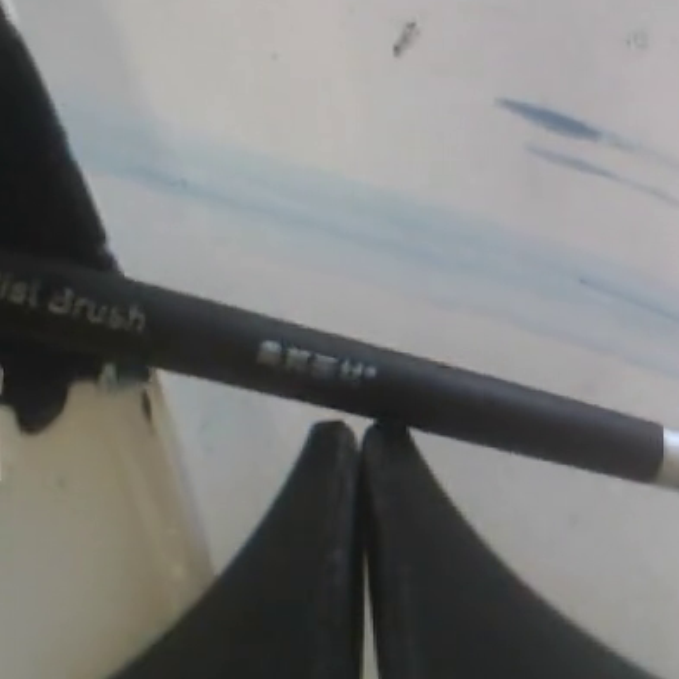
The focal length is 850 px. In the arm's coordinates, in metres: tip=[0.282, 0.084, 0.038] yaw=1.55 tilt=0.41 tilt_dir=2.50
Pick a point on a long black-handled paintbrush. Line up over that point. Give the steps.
Long black-handled paintbrush: at (311, 360)
Spot straight below the gripper: (306, 450)
Gap right in the picture ≈ -0.008 m
Gap up in the picture ≈ 0.021 m
Picture right, in the arm's axes = (cos(yaw), sin(yaw)) = (cos(1.55), sin(1.55)) = (0.021, 1.000)
Picture up, in the arm's axes = (-sin(yaw), cos(yaw)) = (-1.000, 0.021)
Move = gap right · picture right + gap up · picture up = -0.008 · (0.021, 1.000) + 0.021 · (-1.000, 0.021) = (-0.021, -0.008) m
Goal = tip + move = (0.282, 0.084) + (-0.021, -0.008) = (0.261, 0.076) m
Length of the move = √((-0.021)² + (-0.008)²) = 0.022 m
Lined up already (within 0.02 m)? 0.022 ≥ 0.02, so no
